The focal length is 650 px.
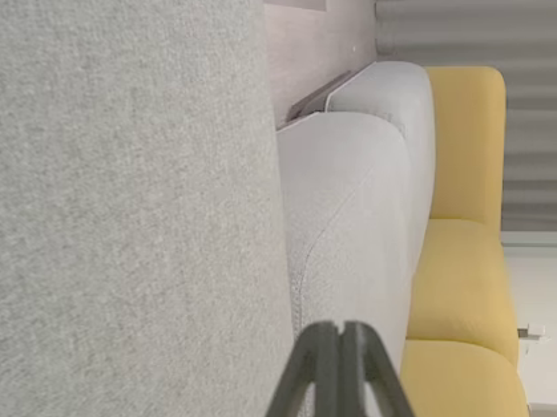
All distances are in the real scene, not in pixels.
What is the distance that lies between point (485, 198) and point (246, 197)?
2.619 metres

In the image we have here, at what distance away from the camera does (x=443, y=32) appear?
3.485 m

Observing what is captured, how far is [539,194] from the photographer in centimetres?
356.0

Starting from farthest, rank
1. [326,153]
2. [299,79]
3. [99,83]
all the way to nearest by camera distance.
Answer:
[299,79], [326,153], [99,83]

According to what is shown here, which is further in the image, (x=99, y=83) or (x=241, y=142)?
(x=241, y=142)

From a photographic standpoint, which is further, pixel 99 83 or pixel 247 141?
pixel 247 141

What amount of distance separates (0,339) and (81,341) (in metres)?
0.030

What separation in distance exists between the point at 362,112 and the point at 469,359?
70.1 centimetres

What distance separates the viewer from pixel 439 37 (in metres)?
3.497

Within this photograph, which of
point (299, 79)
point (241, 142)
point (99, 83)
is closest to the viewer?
point (99, 83)

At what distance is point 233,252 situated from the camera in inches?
11.66

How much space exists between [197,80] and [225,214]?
0.058 meters

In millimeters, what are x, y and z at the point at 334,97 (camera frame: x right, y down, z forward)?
(158, -301, 1842)

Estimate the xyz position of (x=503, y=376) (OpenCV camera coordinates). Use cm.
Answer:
(57.0, 42.5, 157.4)

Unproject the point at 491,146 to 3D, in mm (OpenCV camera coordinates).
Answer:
(912, -262, 2772)

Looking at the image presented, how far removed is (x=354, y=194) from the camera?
0.913 m

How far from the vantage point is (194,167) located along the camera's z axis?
0.258 meters

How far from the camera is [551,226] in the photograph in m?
3.582

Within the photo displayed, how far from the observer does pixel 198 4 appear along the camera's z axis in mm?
271

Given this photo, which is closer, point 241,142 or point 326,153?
point 241,142

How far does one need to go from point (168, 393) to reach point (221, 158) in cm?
10.7

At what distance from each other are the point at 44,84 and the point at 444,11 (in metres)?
3.554

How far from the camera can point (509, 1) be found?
11.060ft
